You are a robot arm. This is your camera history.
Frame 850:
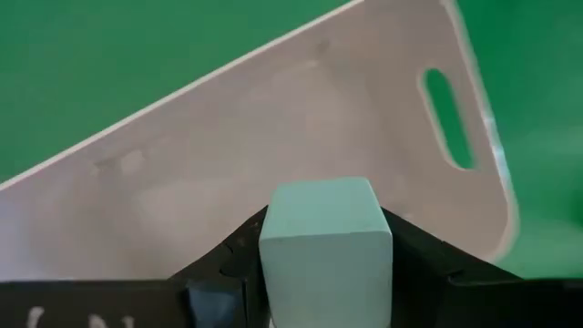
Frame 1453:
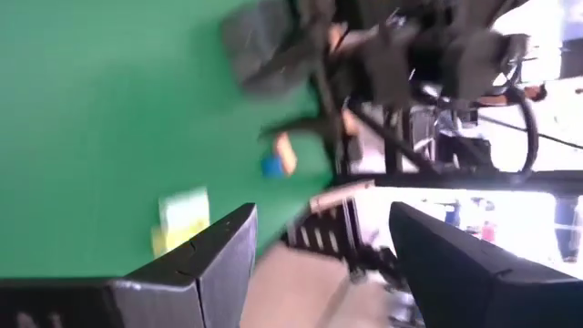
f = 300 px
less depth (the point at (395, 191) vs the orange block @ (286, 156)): The orange block @ (286, 156)
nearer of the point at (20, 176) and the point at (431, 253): The point at (431, 253)
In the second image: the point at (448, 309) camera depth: 70 millimeters
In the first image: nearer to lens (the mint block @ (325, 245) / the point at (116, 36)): The mint block @ (325, 245)
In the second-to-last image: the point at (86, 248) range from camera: 179 millimeters
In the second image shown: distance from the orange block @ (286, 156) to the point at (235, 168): 123 millimeters
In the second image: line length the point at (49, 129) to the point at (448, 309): 328 millimeters
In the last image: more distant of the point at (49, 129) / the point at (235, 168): The point at (235, 168)
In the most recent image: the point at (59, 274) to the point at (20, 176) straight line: 96 millimeters
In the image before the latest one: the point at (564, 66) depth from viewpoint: 247 millimeters
